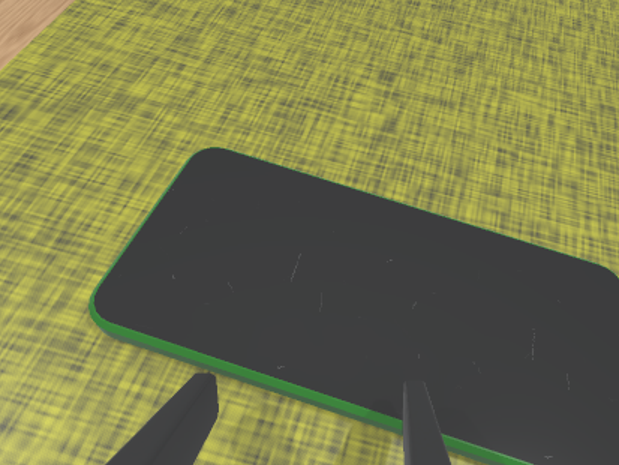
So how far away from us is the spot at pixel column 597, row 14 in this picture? 0.264 meters.
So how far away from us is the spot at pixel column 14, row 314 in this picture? 0.156 meters.
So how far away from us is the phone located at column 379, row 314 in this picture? 0.147 meters.
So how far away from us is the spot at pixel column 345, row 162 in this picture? 0.195 meters.
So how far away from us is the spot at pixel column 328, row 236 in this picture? 0.164 meters.
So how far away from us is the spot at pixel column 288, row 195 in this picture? 0.174 meters.
